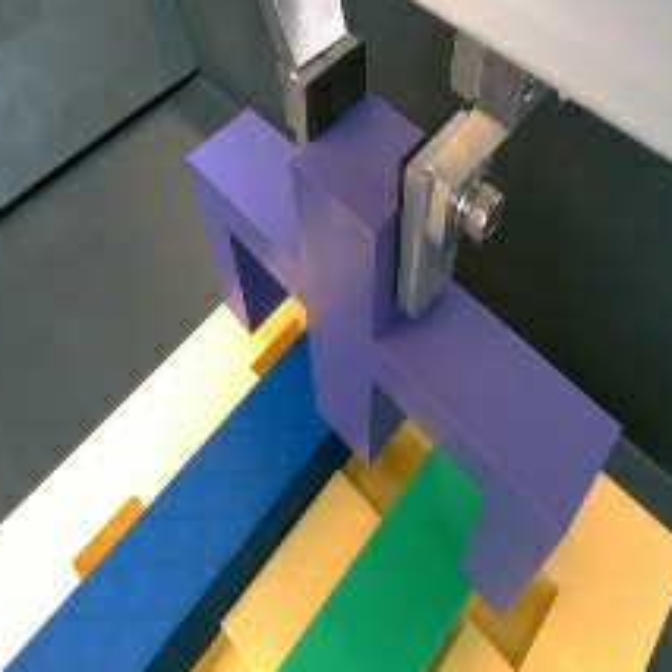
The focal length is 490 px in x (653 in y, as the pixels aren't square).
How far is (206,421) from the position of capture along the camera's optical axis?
0.241 metres

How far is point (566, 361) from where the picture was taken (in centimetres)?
29.2

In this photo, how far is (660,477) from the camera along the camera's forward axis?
271mm

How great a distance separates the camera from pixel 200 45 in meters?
0.450

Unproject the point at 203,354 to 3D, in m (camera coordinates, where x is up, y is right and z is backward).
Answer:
(-0.007, -0.069, -0.259)

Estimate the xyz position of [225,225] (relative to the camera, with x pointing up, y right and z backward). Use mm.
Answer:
(34, -45, -203)

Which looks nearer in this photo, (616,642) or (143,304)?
(616,642)

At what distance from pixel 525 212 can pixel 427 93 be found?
77 mm

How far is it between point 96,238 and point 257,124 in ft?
0.759

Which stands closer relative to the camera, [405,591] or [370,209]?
[370,209]

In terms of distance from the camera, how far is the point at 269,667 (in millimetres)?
190

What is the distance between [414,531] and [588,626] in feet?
0.254

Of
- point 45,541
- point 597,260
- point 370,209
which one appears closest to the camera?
point 370,209

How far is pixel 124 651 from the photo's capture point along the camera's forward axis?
0.171m

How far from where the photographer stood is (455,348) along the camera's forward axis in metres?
0.150

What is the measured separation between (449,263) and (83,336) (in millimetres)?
284

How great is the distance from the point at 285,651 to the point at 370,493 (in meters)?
0.074

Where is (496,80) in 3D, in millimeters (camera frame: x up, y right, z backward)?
(44, 37, -111)

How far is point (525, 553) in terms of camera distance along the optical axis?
0.472ft

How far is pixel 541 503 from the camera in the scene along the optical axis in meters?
0.128

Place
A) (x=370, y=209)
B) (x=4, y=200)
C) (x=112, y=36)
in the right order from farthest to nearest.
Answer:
(x=112, y=36), (x=4, y=200), (x=370, y=209)

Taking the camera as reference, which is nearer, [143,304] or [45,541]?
[45,541]

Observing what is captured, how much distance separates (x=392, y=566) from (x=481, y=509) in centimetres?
4.4
